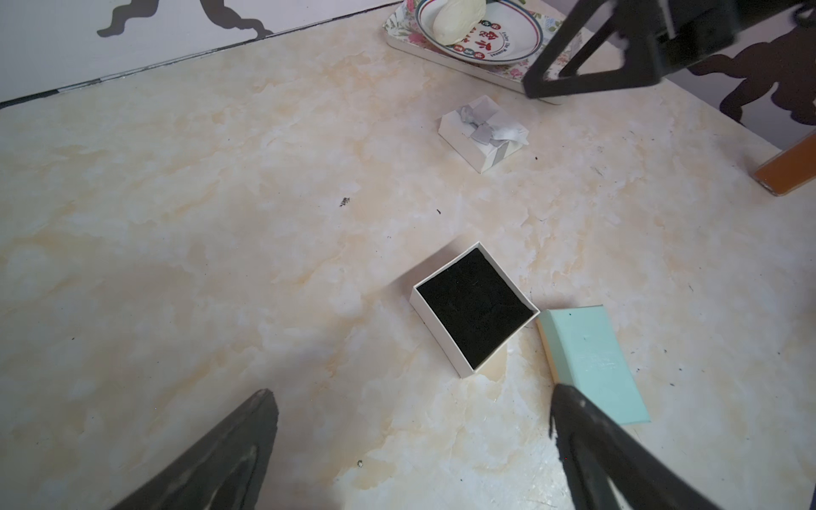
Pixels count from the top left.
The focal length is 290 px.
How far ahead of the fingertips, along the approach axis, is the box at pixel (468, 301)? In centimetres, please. around 12 cm
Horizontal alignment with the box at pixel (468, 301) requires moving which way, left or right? right
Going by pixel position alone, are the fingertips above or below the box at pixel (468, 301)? below
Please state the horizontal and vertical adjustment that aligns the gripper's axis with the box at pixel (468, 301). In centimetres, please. 5 cm to the right / 5 cm down
